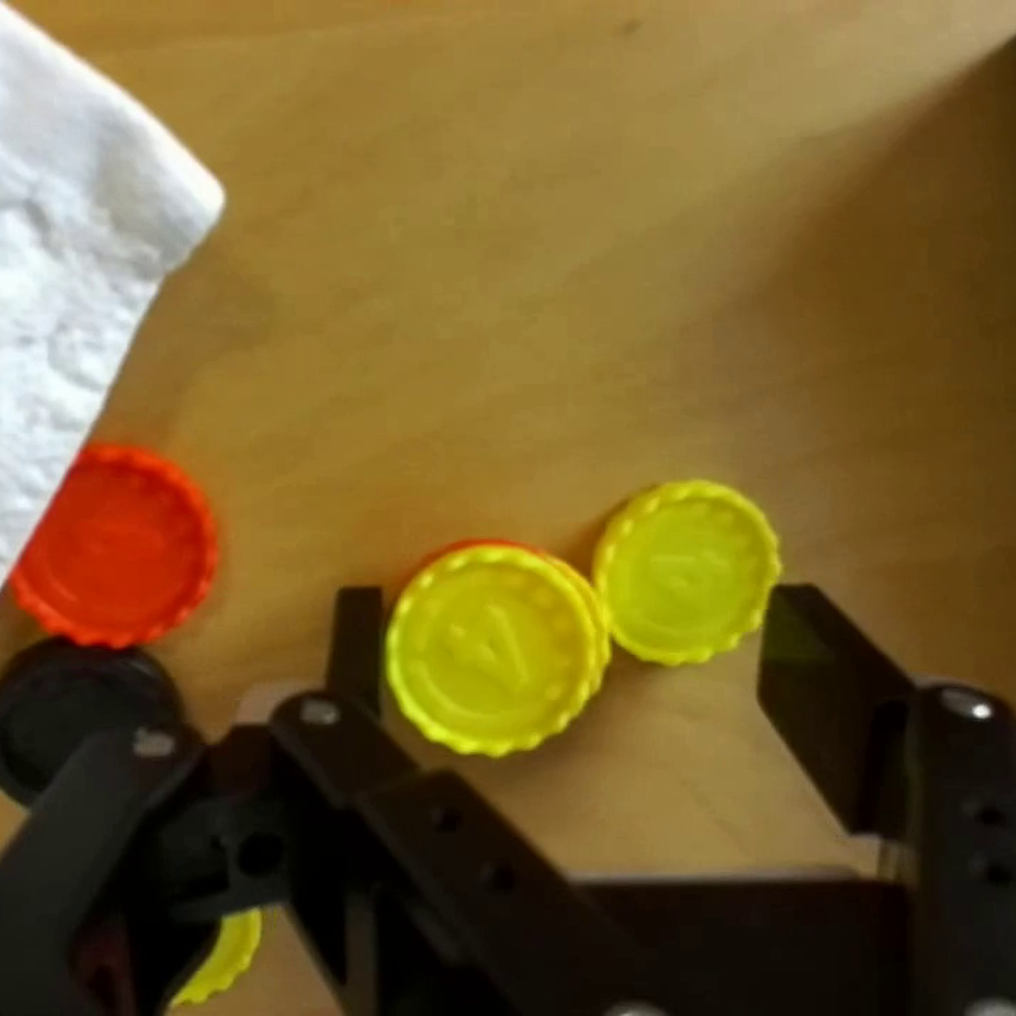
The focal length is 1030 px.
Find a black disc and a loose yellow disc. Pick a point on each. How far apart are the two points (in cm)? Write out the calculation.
Black disc: at (71, 713), depth ≈ 16.5 cm
Loose yellow disc: at (689, 570), depth ≈ 17.2 cm
Difference across the image ≈ 10.3 cm
Depth difference = 17.2 − 16.5 = 0.7 cm
Straight-line distance = √(difference across the image² + depth difference²) = √(10.3² + 0.7²) = 10.3 cm
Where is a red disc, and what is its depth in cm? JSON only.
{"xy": [119, 548], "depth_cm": 15.7}
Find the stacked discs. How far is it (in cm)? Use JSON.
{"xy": [491, 648], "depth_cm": 16.6}
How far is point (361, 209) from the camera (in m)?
0.15
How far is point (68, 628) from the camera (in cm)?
15.9
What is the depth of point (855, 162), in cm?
15.7
